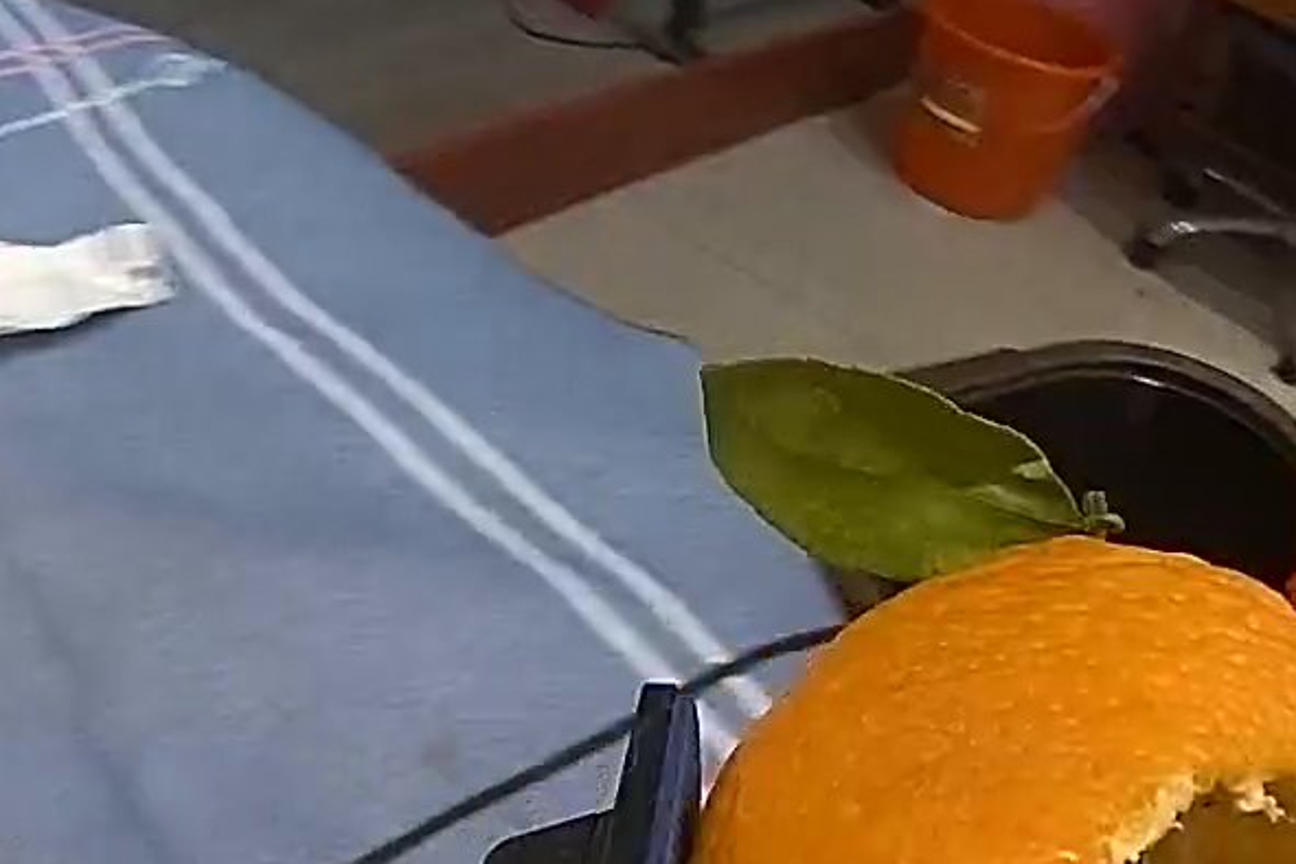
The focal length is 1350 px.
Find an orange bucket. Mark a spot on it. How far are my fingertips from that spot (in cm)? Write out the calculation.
Where the fingertips would meet: pixel (777, 732), depth ~ 13.1 cm
Orange bucket: pixel (1009, 88), depth ~ 173.7 cm
Ahead = object depth - fingertip depth = 173.7 - 13.1 = 160.6 cm
Right of the fingertips ~ 30.4 cm
Down from the fingertips ~ -42.1 cm
Straight-line distance = sqrt(ahead**2 + right**2 + down**2) = sqrt(160.6**2 + 30.4**2 + (-42.1)**2) = 168.8 cm
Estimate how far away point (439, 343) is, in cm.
31.1
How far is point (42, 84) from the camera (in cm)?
37.3
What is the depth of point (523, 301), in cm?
34.1
